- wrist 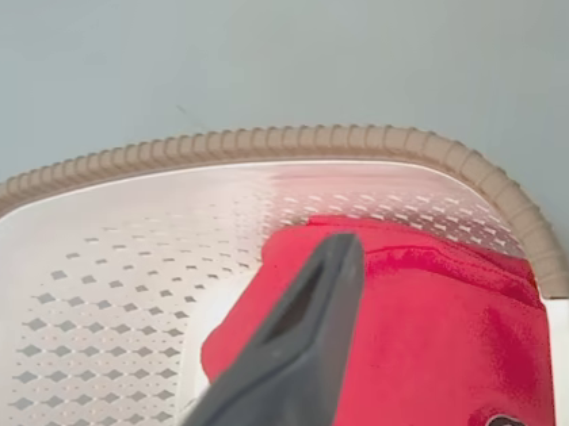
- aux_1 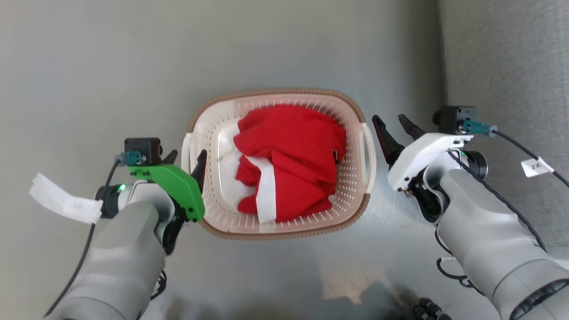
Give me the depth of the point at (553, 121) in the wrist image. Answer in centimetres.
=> 30.9 centimeters
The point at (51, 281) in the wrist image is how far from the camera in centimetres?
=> 34.5 centimeters
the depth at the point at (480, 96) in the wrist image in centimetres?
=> 33.8 centimeters
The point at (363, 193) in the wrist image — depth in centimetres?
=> 25.6 centimeters
